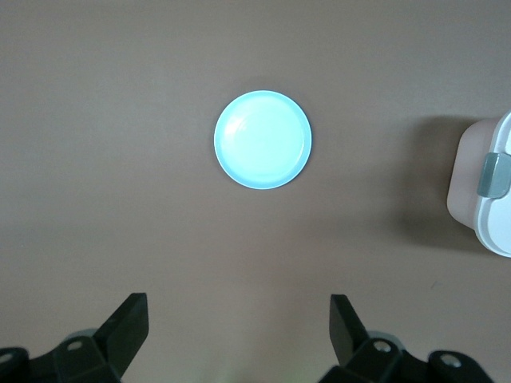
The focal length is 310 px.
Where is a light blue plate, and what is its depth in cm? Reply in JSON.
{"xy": [263, 137], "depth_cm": 60.0}
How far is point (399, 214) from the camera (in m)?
0.615
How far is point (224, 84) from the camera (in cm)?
59.3
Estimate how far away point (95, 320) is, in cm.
69.0
